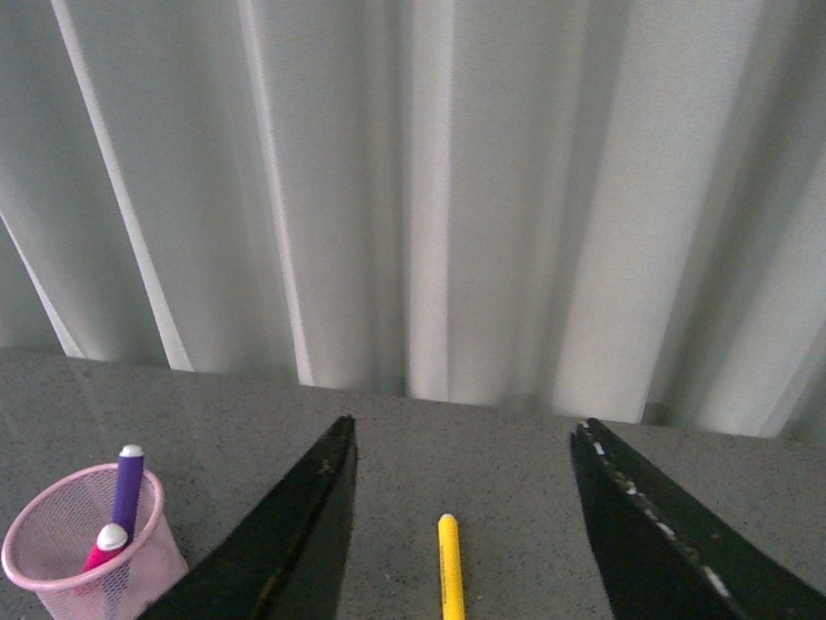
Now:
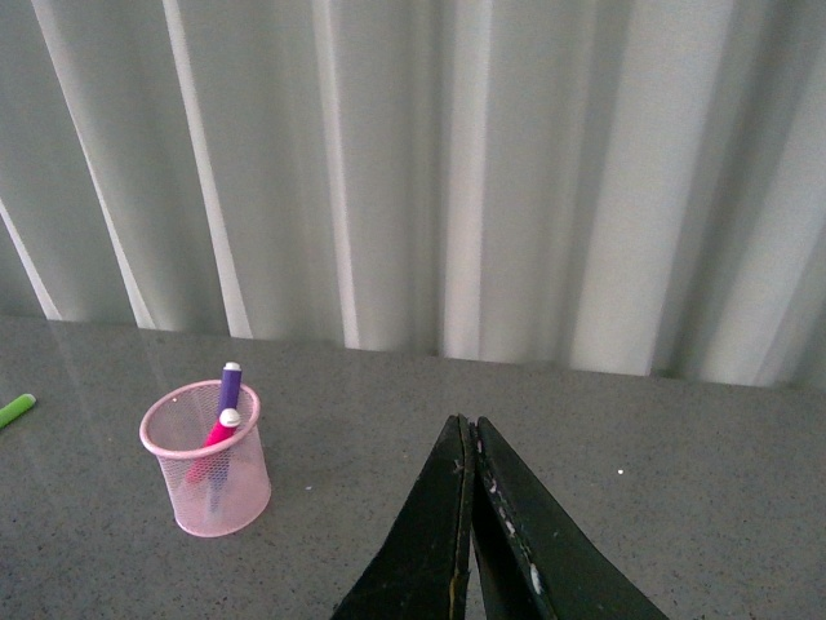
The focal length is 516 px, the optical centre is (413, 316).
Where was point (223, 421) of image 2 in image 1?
[101, 544]
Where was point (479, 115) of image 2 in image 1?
[442, 129]
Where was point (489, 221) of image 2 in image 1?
[457, 252]
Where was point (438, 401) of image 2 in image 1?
[397, 457]
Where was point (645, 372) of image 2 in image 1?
[636, 419]
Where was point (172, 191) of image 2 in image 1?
[90, 205]
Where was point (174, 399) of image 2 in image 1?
[58, 493]
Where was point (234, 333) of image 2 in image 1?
[173, 365]
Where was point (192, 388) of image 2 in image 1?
[84, 474]
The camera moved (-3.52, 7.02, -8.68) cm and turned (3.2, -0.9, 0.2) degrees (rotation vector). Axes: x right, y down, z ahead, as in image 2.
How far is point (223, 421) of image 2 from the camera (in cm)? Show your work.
In image 1: (101, 544)
Lens distortion: small
With the camera's turn undone = (101, 544) rotated by (-3.2, 0.9, -0.2) degrees = (105, 578)
Shift in y = 578 - 421 = 157 px
Pixels from centre = 578 - 316 = 262 px
Depth = (focal length × move down - pixels from centre × move ahead) / shift = (516 × 7.02 - 262 × (-8.68)) / 157 = (3622.32 - (-2274.16)) / 157 = 5896.48 / 157 = 37.6 cm
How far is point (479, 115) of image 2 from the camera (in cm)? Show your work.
In image 1: (442, 129)
Lens distortion: small
With the camera's turn undone = (442, 129) rotated by (-3.2, 0.9, -0.2) degrees = (449, 161)
Shift in y = 161 - 115 = 46 px
Pixels from centre = 161 - 316 = -155 px
Depth = (focal length × move down - pixels from centre × move ahead) / shift = (516 × 7.02 - (-155) × (-8.68)) / 46 = (3622.32 - 1345.4) / 46 = 2276.92 / 46 = 49.5 cm
